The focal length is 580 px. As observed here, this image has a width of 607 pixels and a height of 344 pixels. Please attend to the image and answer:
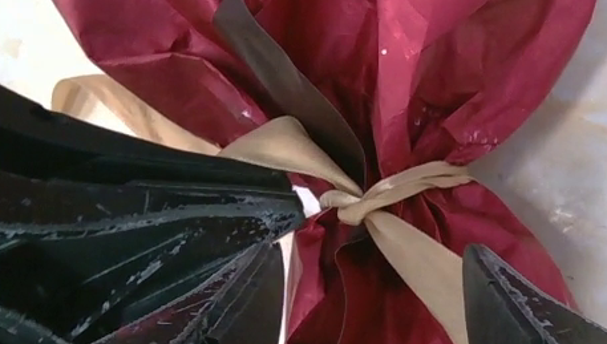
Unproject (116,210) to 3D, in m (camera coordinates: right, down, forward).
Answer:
(-0.049, 0.010, 0.159)

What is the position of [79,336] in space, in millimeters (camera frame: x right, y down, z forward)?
(-59, 44, 160)

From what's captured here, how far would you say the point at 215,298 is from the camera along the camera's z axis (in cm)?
10.6

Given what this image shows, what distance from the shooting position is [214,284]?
0.374 feet

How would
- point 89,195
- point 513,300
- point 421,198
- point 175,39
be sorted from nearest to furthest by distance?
1. point 513,300
2. point 89,195
3. point 421,198
4. point 175,39

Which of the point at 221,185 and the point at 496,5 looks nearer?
the point at 496,5

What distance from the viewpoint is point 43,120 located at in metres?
0.17

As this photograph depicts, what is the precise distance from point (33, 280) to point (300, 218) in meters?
0.08

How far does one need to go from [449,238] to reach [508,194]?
0.206 feet

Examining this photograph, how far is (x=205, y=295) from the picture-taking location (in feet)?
0.35

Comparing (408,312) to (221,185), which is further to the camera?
(408,312)

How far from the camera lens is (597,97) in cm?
21.3

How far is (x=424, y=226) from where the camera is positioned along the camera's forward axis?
180mm

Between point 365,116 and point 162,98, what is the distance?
9.7 centimetres

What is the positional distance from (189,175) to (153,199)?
0.02 meters

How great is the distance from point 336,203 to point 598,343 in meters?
0.11

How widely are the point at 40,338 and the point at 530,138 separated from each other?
182 millimetres

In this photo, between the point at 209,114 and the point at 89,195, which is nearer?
the point at 89,195

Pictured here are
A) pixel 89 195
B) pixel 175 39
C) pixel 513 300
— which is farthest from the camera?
pixel 175 39

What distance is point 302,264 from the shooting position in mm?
197

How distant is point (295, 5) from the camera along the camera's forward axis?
0.21 m

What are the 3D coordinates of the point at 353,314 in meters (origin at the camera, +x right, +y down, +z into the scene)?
(0.018, 0.049, 0.195)

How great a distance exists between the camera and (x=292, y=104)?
0.20 meters
